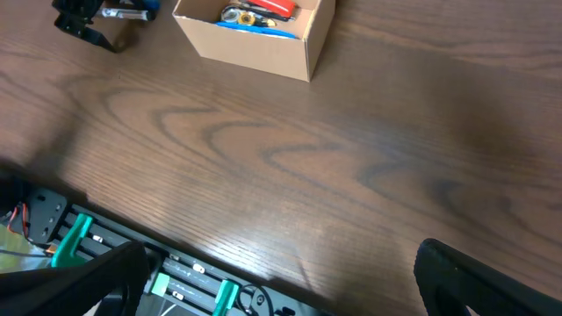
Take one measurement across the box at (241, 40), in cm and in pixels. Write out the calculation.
True size ~ 20.0 cm
Opposite edges: (190, 40), (324, 40)
Apparent size = 324 - 190 = 134 px
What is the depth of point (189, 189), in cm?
41.4
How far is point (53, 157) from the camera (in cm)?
46.3
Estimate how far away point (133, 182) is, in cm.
43.0
